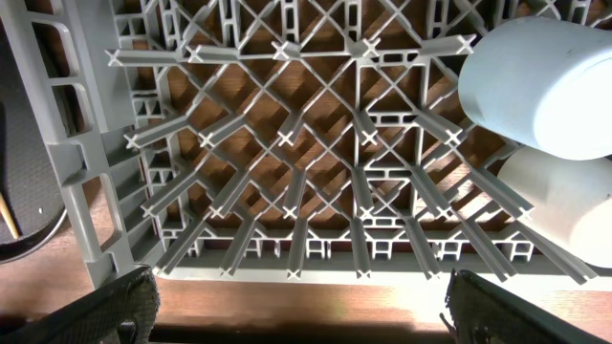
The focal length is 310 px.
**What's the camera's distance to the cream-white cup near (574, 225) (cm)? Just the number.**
19.2

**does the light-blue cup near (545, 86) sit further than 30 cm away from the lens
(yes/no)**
no

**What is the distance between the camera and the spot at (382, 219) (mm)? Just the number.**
300

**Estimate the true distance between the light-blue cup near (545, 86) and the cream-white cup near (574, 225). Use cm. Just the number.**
10.1

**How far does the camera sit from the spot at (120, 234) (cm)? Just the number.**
27.1

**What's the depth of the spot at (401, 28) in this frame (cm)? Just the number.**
24.5

